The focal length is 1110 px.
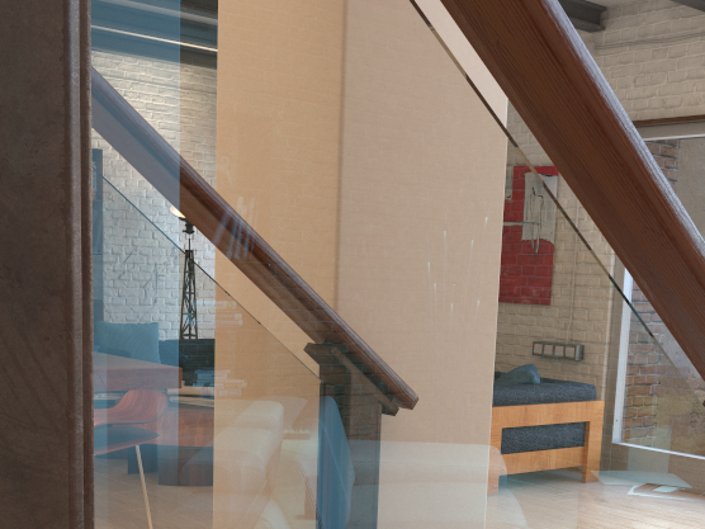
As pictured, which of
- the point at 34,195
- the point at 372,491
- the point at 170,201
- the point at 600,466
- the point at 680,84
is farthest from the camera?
the point at 680,84

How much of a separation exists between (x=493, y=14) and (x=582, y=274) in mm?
276

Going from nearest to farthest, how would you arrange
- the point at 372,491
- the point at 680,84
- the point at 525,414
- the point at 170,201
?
the point at 170,201
the point at 372,491
the point at 525,414
the point at 680,84

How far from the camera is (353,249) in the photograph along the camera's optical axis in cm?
99

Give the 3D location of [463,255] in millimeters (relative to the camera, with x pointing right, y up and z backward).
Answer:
(106, 8, -1067)

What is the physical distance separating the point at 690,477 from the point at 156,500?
2.39 feet

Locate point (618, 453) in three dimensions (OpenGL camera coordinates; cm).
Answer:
(30, -21, -122)

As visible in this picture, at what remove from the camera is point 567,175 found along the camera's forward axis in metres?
1.23

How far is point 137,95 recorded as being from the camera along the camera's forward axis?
861 millimetres

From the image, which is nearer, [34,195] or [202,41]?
[34,195]

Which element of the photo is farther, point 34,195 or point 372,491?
point 372,491

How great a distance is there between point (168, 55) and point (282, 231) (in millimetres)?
161

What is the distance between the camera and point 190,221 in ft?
2.91

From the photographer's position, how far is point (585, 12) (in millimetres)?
7434

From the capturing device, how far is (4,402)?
76cm

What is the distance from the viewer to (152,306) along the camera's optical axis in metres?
0.87

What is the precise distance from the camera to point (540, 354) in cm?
114

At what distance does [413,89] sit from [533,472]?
406 mm

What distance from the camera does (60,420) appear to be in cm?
78

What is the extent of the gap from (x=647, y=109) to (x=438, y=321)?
6462 mm

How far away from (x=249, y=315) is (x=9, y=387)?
222 millimetres

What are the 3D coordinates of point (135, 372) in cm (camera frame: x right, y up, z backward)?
(-17, -8, -86)

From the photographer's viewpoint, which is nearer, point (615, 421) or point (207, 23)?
point (207, 23)
